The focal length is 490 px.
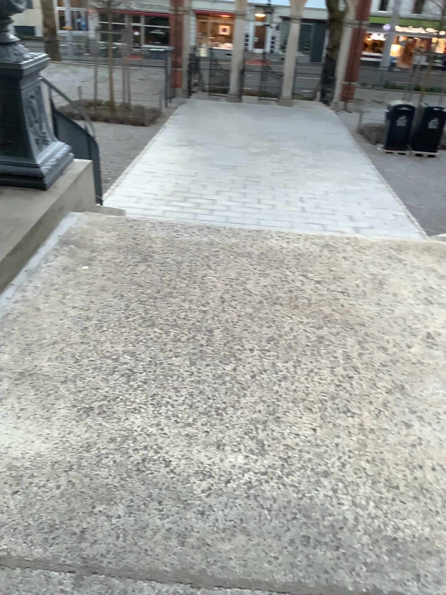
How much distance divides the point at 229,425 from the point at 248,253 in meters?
1.46

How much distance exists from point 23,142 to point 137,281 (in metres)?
1.37

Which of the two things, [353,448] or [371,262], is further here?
[371,262]

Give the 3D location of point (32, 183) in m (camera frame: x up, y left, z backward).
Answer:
(0.72, 1.27, -3.28)

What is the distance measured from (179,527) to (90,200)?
116 inches

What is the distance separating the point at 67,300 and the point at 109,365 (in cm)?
58

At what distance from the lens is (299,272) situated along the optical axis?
2920 mm

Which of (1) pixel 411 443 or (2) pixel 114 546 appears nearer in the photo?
(2) pixel 114 546

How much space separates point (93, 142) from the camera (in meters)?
3.96

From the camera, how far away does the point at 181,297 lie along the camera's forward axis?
2.59m

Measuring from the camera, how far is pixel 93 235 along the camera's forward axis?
3.19 meters

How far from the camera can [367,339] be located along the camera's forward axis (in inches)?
93.3

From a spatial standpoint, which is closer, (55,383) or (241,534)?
(241,534)

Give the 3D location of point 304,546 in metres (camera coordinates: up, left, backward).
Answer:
(-0.76, -0.24, -1.45)

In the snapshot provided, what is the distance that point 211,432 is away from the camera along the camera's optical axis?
1808mm

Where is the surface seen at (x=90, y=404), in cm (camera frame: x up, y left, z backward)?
(-44, 51, -189)

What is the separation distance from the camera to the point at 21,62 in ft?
10.2

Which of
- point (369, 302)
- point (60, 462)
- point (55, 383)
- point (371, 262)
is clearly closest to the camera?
point (60, 462)

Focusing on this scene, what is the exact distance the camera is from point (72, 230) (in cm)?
325

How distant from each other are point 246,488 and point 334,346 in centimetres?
92

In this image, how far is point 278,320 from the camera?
2.46 m

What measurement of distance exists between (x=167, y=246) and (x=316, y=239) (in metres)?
1.02

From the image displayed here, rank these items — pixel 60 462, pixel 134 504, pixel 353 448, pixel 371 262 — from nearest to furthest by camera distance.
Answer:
pixel 134 504 < pixel 60 462 < pixel 353 448 < pixel 371 262
